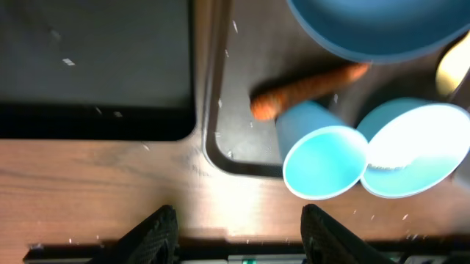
Q: Find the cup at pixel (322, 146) in the camera frame (x right, y down, z forward) and report its coordinates in inches.
A: (3.6, 0.6, 10.0)
Q: Describe the carrot's position with the gripper's fingertips as the reference point: three values x, y, z in inches, camera axes x right, y down, z forward.
A: (1.4, -2.5, 5.8)
